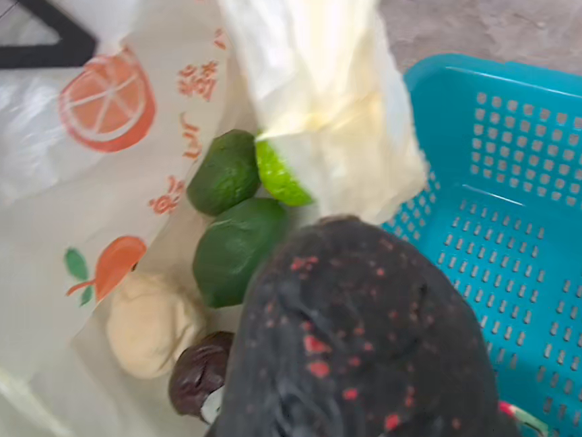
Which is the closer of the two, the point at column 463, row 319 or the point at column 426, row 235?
The point at column 463, row 319
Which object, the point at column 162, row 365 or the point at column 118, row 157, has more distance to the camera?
The point at column 162, row 365
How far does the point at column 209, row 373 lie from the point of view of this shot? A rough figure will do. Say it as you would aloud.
Three hundred thirty-three millimetres
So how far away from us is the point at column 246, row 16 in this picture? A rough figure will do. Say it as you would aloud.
One hundred twenty-one millimetres
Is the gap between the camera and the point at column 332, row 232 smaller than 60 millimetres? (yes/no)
No
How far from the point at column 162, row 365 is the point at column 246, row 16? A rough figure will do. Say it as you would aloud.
Two hundred ninety-four millimetres
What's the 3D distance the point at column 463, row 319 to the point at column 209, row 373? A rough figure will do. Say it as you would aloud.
Two hundred eighty-five millimetres
